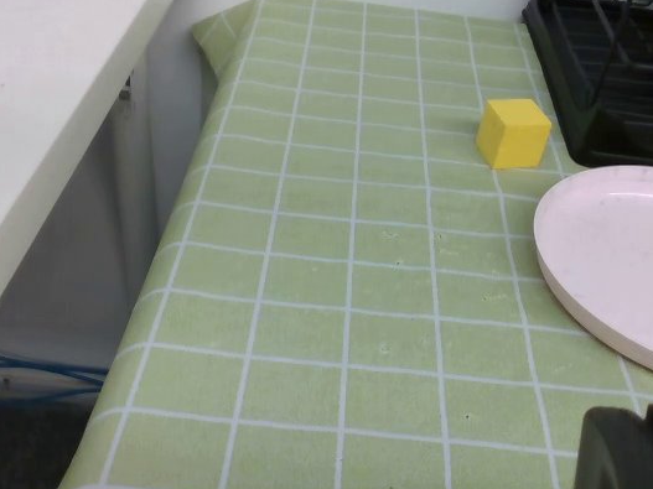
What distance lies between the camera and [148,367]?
37.2cm

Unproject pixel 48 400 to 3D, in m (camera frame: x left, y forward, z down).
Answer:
(0.525, 1.434, 0.297)

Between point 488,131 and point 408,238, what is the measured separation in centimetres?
12.9

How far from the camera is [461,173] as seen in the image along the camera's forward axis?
535 millimetres

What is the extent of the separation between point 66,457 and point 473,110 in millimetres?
1081

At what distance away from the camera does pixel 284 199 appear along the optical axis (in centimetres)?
49.6

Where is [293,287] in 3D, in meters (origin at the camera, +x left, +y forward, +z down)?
(0.019, 0.426, 0.025)

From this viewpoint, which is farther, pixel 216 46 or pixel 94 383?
pixel 94 383

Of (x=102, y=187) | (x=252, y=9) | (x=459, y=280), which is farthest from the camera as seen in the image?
(x=102, y=187)

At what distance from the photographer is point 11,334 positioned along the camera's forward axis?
50.14 inches

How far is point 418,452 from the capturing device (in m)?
0.341

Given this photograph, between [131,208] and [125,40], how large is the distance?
0.400 m

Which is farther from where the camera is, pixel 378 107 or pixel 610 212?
pixel 378 107

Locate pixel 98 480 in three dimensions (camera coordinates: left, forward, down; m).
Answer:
(0.097, 0.321, 0.101)

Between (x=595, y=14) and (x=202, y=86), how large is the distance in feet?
1.438

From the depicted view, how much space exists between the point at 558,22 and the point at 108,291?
0.780 metres

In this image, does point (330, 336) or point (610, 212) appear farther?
point (610, 212)

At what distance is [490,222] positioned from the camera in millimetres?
489

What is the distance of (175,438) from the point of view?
0.339 m

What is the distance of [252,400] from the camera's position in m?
0.359

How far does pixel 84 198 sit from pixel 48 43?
51.2 cm

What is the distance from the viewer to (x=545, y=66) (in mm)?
687

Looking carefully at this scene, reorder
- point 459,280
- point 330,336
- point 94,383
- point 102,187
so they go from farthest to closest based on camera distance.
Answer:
point 94,383 > point 102,187 > point 459,280 > point 330,336
